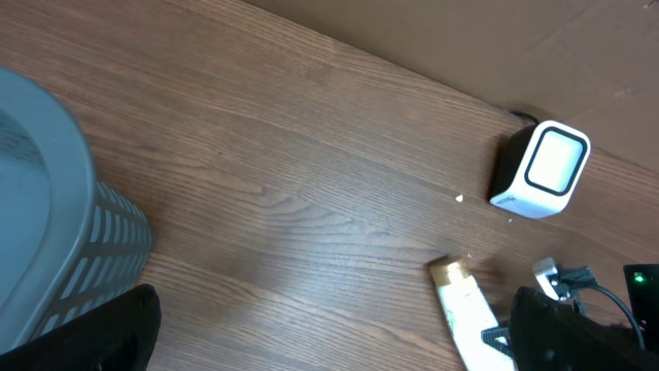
The off-center distance of the gold cap from the gripper centerline is 16 cm to the right.
